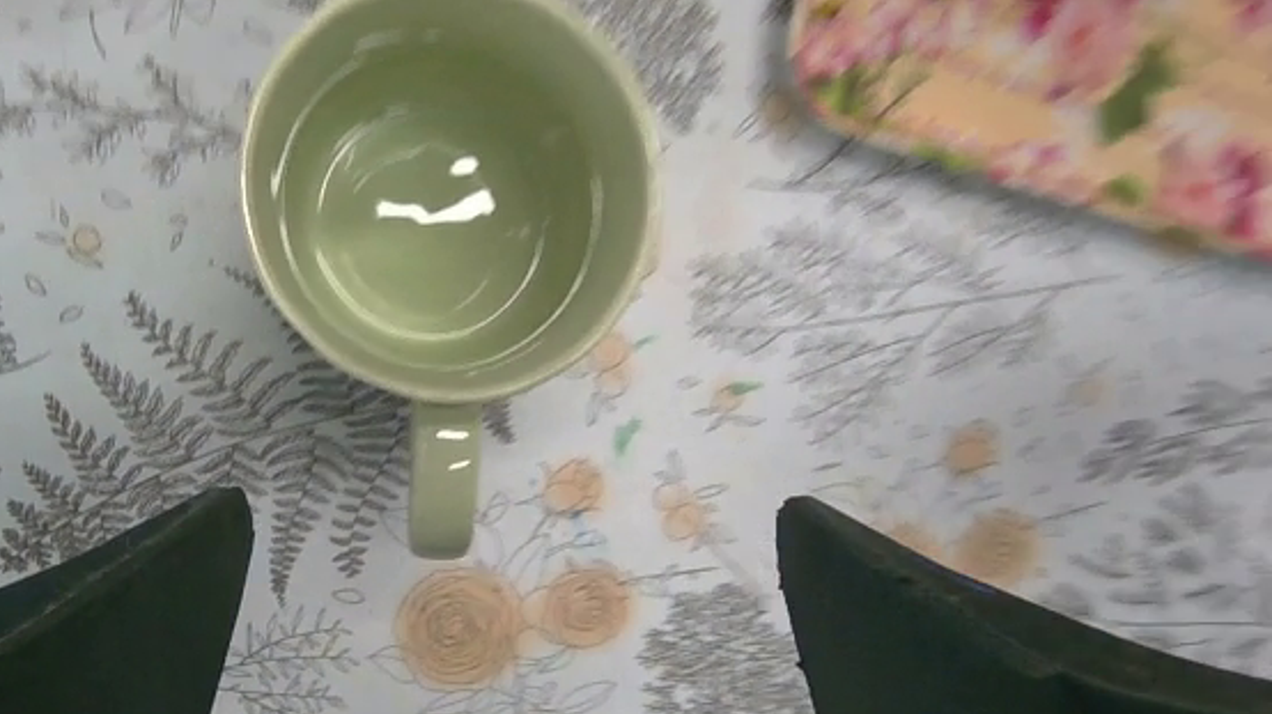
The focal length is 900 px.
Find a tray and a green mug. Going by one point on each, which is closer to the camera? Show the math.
Tray: pixel (1029, 19), depth ≈ 28.9 cm
Green mug: pixel (448, 152), depth ≈ 21.5 cm
Depths: 21.5 < 28.9
Answer: green mug
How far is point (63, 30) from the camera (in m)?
0.248
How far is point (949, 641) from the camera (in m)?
0.090
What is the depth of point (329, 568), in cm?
27.6
